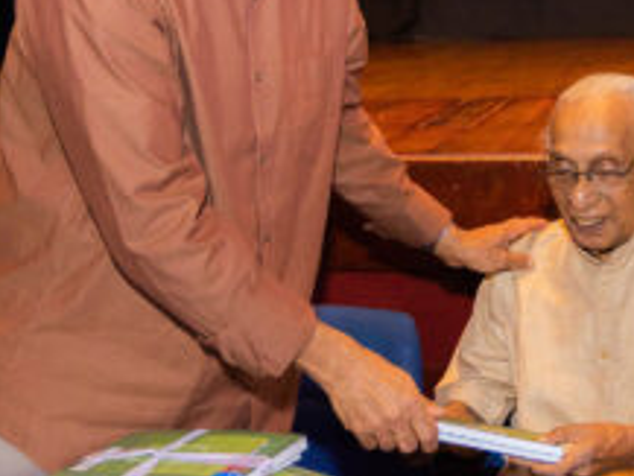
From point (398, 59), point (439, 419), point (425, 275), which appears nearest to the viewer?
point (439, 419)

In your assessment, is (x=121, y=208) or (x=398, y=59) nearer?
(x=121, y=208)

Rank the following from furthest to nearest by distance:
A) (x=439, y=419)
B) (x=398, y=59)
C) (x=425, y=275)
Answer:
1. (x=398, y=59)
2. (x=425, y=275)
3. (x=439, y=419)

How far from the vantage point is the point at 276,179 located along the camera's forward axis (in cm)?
194

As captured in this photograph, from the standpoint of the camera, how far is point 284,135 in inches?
76.6

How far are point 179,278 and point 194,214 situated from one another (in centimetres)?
9

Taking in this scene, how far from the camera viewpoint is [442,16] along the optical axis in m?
7.74

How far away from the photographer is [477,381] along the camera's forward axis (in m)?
2.30

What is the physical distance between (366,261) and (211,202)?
1.25 m

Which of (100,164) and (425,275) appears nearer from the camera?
(100,164)

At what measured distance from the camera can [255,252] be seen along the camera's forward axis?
1937 millimetres

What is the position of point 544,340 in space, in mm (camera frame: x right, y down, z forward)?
(407, 182, 2252)

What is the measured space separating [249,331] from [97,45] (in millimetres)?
426

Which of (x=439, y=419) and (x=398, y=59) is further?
(x=398, y=59)

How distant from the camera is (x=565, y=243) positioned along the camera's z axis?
2289 mm

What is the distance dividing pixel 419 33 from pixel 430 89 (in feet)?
9.85

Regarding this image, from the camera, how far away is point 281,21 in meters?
1.92

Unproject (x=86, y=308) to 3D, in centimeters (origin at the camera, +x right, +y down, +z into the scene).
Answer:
(-34, 10, 189)

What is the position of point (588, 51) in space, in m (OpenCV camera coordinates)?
(1.40, -0.97, 6.46)

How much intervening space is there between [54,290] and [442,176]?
4.41ft

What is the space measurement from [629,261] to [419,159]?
90 centimetres

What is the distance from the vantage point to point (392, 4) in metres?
7.77

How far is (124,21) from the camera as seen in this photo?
5.49ft
